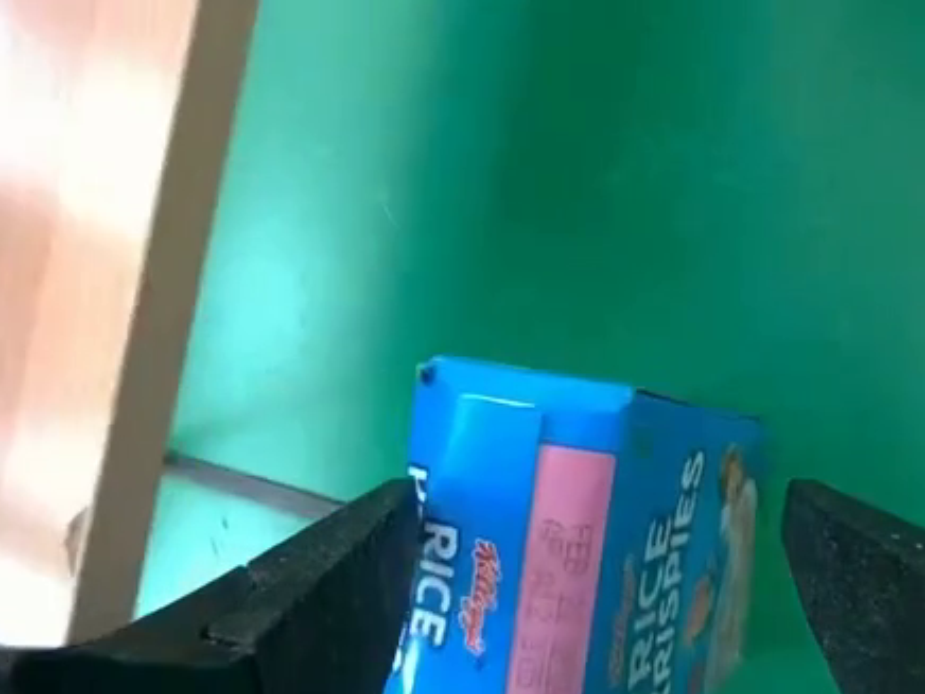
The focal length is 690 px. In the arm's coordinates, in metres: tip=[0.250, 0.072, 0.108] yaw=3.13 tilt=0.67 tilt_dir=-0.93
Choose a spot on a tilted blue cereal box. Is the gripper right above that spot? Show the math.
Tilted blue cereal box: pixel (586, 563)
Where the gripper would land: (604, 508)
Gap right in the image ≈ 0.001 m
Gap up in the image ≈ -0.007 m
Image right, in the arm's axes = (cos(yaw), sin(yaw)) = (cos(3.13), sin(3.13)) = (-1.000, 0.012)
Image up, in the arm's axes = (-sin(yaw), cos(yaw)) = (-0.012, -1.000)
Move = gap right × image right + gap up × image up = 0.001 × (-1.000, 0.012) + (-0.007) × (-0.012, -1.000) = (-0.001, 0.007) m
Target = tip + move = (0.250, 0.072) + (-0.001, 0.007) = (0.249, 0.079) m
Distance to move = √((-0.001)² + 0.007²) = 0.007 m
Lined up (within 0.02 m)? 0.007 < 0.02, so yes
